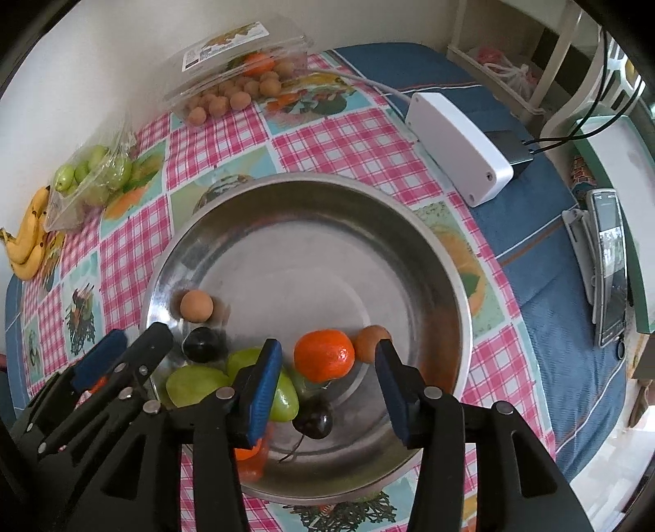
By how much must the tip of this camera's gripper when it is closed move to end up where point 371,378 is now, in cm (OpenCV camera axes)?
(3.1, 3.2, 3.7)

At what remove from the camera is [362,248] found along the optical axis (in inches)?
7.25

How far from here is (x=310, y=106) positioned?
22.9 cm

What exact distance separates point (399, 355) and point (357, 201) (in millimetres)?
112

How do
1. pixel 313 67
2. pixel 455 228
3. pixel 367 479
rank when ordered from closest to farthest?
pixel 367 479, pixel 455 228, pixel 313 67

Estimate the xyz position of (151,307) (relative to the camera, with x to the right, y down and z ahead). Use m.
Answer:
(-0.136, 0.020, 0.161)

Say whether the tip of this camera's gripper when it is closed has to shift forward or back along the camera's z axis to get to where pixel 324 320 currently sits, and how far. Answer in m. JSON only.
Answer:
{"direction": "forward", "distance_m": 0.050}

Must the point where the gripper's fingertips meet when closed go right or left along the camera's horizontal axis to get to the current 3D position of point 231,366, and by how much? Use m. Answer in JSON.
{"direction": "left", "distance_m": 0.062}

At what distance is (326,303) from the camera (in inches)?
7.17

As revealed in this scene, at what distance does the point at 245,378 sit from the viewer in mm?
88

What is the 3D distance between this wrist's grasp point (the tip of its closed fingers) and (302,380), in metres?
0.056

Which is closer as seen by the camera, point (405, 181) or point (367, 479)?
point (367, 479)

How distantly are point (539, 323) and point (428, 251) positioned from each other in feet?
0.443

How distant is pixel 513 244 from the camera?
180 millimetres

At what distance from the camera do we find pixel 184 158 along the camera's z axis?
228mm

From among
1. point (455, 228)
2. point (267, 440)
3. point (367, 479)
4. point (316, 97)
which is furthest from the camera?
point (316, 97)

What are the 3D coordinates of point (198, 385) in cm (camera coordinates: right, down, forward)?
(-8.5, 6.9, 14.2)

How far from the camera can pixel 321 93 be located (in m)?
0.238

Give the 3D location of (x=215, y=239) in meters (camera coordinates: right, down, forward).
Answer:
(-0.089, -0.034, 0.186)

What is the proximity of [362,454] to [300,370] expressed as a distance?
0.258 feet

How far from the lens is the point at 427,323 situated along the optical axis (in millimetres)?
162

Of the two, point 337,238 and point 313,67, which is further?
point 313,67

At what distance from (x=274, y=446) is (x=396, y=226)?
184 mm

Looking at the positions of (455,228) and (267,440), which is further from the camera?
(455,228)

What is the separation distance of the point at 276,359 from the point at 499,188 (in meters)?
0.211

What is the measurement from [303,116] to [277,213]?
0.417 ft

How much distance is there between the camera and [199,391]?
0.140 m
